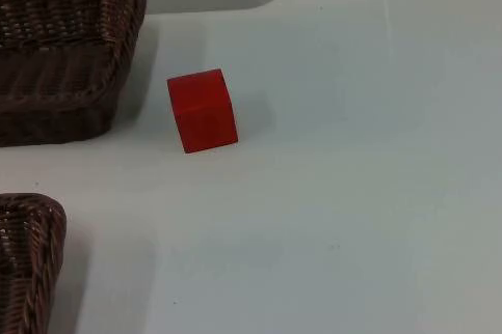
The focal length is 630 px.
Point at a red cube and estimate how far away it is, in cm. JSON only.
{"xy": [201, 98], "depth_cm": 54.1}
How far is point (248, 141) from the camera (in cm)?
57.5
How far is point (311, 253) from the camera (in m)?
0.49
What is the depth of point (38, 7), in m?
0.64
